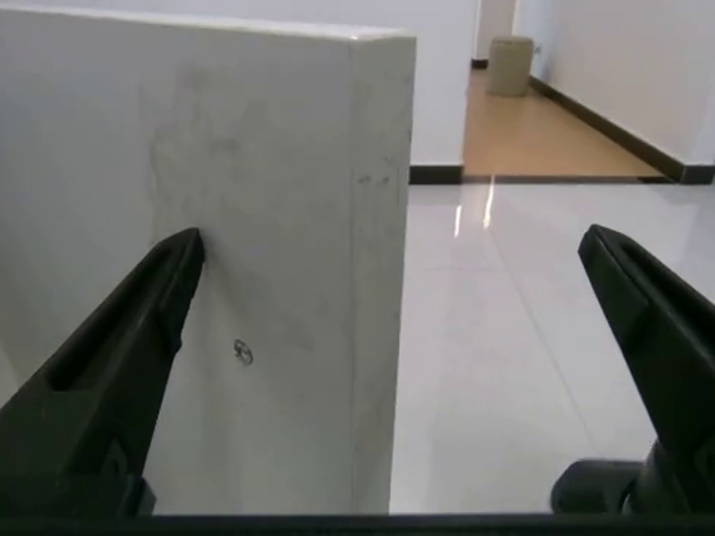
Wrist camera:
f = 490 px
Seen from the camera, the spot at (419, 380) lies at a depth of 1.00 m.
Seen from the camera, the spot at (526, 233) lies at a depth of 1.60 m.
Seen from the camera, the spot at (489, 477) lies at a depth of 0.80 m.
Seen from the camera, the spot at (677, 113) lies at a depth of 2.12 m.
Seen from the camera, the spot at (450, 294) lies at a depth of 1.27 m.
Seen from the camera, the spot at (113, 316) lies at a depth of 0.10 m.
Seen from the camera, the spot at (443, 152) lies at a depth of 1.72 m.
